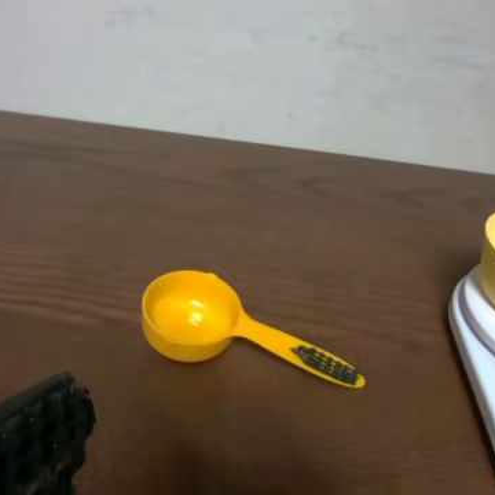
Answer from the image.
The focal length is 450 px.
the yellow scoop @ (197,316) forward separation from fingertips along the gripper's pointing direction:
187 mm
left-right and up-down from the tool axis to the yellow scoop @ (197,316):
left: 75 mm / down: 107 mm
